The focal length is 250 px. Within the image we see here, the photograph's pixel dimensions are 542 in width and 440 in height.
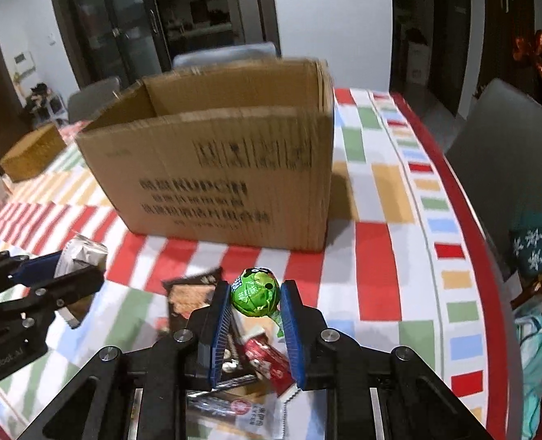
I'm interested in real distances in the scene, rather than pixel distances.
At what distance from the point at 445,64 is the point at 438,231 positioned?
317.2cm

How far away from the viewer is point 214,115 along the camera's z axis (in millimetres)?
150

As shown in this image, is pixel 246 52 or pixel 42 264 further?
pixel 246 52

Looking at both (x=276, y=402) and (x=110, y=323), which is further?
(x=110, y=323)

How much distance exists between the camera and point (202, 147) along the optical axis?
0.170m

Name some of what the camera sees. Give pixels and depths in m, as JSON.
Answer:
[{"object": "green lollipop", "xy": [253, 292], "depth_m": 0.114}]

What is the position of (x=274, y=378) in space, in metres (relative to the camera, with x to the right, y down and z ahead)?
(0.004, 0.118, 0.162)

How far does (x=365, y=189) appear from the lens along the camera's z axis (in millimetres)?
312

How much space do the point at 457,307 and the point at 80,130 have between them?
41.6 cm

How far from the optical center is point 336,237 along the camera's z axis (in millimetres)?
265

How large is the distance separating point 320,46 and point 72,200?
1.297 meters

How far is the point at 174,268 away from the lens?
257mm

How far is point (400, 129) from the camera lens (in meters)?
0.414

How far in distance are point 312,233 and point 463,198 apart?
249 mm

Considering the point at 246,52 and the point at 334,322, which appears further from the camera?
the point at 246,52

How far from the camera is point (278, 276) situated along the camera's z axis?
24.1 cm

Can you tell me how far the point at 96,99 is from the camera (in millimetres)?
717

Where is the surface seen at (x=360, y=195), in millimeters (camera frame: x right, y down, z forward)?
(114, -31, 304)
